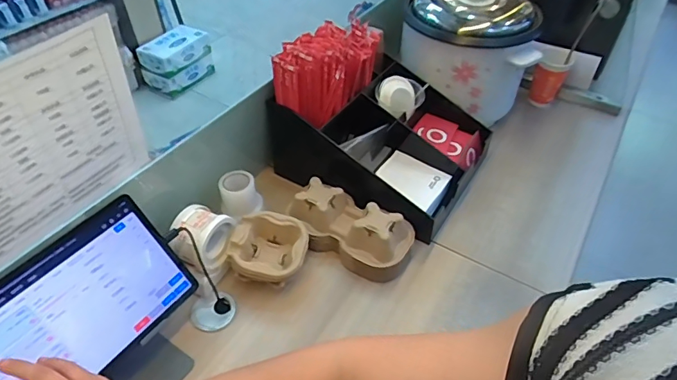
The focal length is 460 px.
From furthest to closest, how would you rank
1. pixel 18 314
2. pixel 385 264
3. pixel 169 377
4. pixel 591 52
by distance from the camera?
pixel 591 52
pixel 385 264
pixel 169 377
pixel 18 314

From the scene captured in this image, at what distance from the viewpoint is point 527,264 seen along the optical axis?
0.755m

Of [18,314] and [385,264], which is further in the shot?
[385,264]

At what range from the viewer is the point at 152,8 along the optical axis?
258.8 cm

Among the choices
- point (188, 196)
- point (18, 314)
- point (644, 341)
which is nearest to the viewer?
point (644, 341)

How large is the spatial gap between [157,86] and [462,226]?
226.5cm

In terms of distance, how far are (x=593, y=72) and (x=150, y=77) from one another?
2223 mm

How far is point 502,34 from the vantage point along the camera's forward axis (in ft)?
2.752

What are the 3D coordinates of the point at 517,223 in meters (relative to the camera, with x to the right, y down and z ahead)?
(0.316, 0.058, 0.821)

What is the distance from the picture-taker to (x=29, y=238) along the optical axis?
0.505 m

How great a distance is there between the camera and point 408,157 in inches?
33.36

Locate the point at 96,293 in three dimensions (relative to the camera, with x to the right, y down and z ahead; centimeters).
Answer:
(-28.8, 12.4, 55.3)

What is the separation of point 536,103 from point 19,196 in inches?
38.57

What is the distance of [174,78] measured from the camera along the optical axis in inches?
101.74

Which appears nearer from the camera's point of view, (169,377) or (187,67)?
(169,377)

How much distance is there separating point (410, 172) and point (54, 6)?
2157 mm

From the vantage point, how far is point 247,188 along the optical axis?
737 mm

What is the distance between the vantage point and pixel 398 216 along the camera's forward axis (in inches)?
28.45

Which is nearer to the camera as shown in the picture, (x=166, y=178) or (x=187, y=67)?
(x=166, y=178)

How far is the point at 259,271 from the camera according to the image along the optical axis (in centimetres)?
67.1

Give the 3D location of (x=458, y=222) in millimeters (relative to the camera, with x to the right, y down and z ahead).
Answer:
(201, 54, 780)

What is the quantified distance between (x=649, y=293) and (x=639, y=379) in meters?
0.045

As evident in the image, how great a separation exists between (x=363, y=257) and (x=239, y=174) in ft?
0.769
